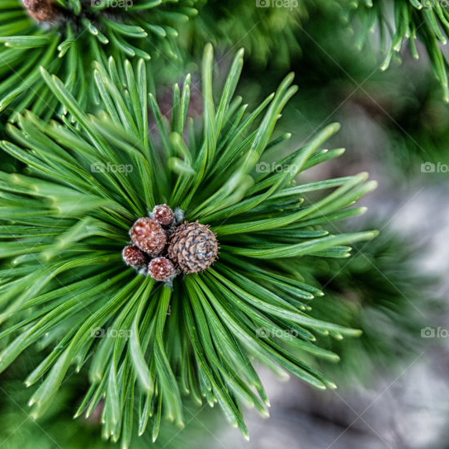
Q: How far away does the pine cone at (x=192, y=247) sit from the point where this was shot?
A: 4.3 inches
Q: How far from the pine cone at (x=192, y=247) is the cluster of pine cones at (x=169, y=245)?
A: 0.3 inches
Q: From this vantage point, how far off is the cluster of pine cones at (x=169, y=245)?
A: 4.6 inches
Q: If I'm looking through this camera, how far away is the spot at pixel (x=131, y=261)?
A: 4.5 inches
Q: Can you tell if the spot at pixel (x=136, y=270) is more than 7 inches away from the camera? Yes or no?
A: no
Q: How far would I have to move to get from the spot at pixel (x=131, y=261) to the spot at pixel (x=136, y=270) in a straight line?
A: 0.2 inches
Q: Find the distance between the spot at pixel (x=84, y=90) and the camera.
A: 4.7 inches
